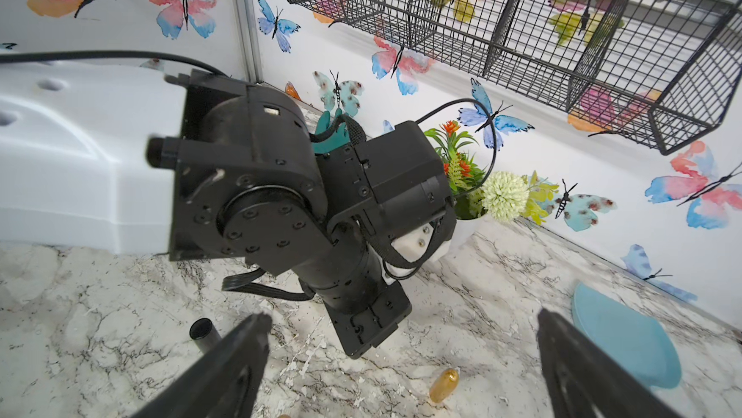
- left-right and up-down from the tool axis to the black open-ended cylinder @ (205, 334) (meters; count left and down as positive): +0.187, +0.170
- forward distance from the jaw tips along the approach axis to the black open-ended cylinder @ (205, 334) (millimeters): 116
